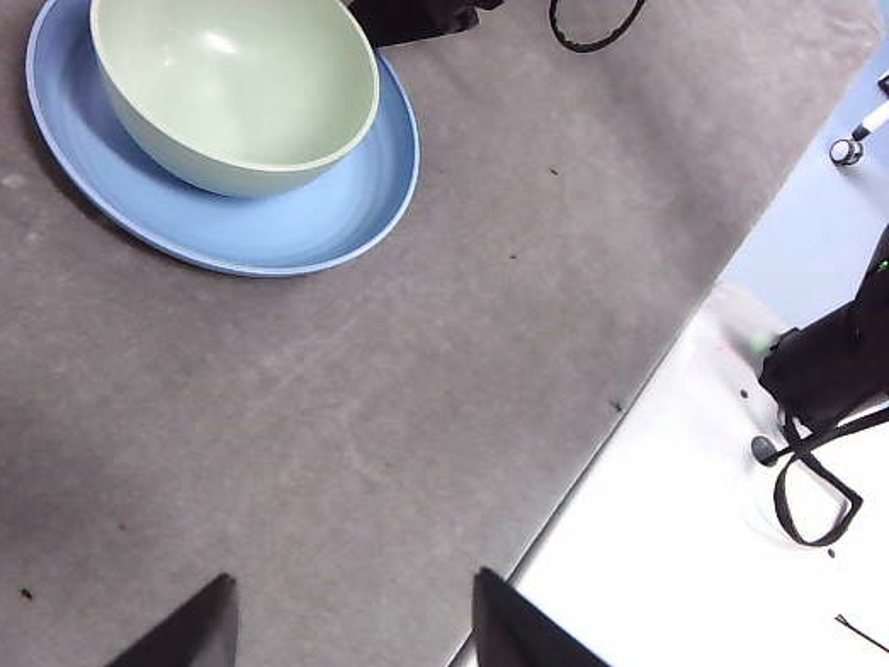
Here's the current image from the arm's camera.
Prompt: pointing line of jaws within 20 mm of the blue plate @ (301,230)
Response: no

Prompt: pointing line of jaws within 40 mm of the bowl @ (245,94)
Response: no

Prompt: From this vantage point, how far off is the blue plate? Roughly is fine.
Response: 406 mm

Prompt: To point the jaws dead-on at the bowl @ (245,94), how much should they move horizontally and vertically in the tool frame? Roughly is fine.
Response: left: 63 mm, up: 84 mm

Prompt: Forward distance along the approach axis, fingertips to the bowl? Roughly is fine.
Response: 356 mm

